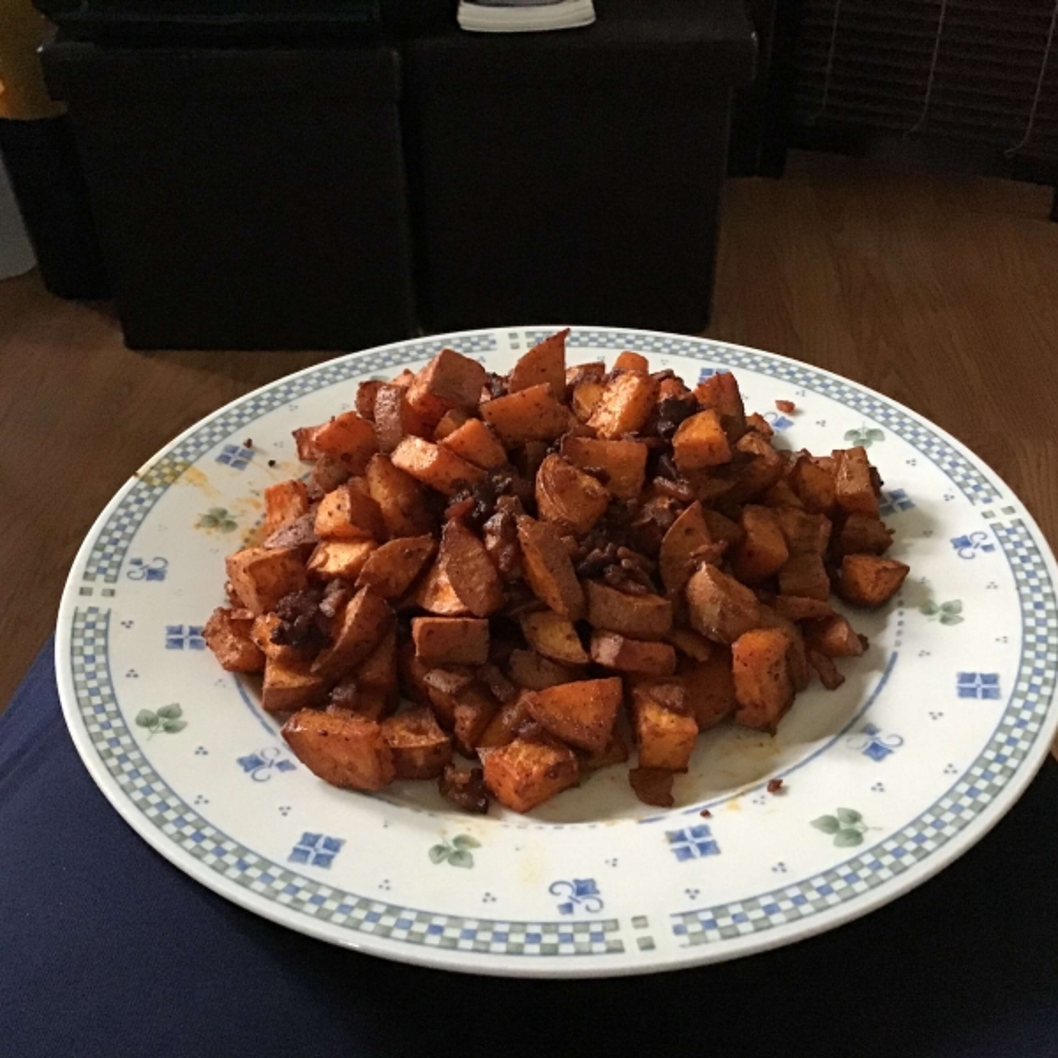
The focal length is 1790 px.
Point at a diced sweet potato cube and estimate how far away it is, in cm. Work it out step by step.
Pixel: (341, 748)
Endpoints: (284, 723), (395, 774)
Size in the image = sqrt((395 - 284)^2 + (774 - 723)^2) = 122 px
Real size: about 2.8 cm
Depth = focal length * real size / size in the image = 1790 * 2.8 / 122 = 41.1 cm
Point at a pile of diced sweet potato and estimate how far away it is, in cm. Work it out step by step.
Pixel: (545, 575)
Endpoints: (207, 628), (889, 533)
Size in the image = sqrt((889 - 207)^2 + (628 - 533)^2) = 689 px
Real size: about 17.1 cm
Depth = focal length * real size / size in the image = 1790 * 17.1 / 689 = 44.4 cm
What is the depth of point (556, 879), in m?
0.390
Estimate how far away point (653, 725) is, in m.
0.420
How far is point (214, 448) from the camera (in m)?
0.509
